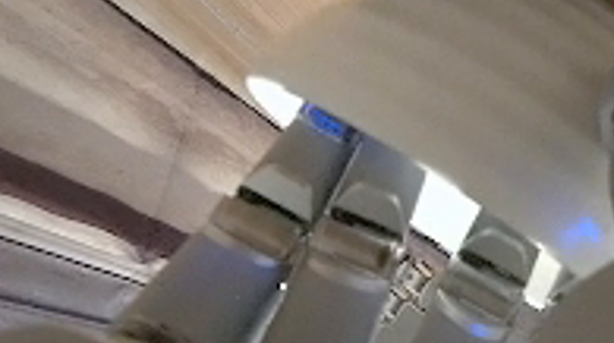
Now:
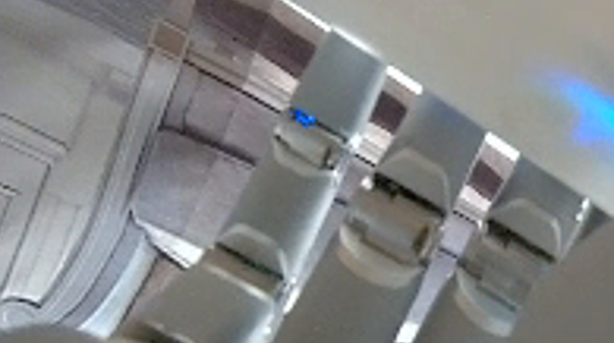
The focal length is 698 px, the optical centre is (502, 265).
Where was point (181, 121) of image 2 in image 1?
out of view
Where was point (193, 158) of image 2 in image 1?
out of view
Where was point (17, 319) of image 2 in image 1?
out of view
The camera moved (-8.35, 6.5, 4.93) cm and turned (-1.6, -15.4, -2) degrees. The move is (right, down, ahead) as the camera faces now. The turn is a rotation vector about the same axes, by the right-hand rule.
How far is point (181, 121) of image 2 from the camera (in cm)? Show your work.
Same point in image 1: out of view, so can't triangulate
Depth by eye ≈ 58.3 cm
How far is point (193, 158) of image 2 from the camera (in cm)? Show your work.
Same point in image 1: out of view, so can't triangulate
Depth by eye ≈ 59.5 cm
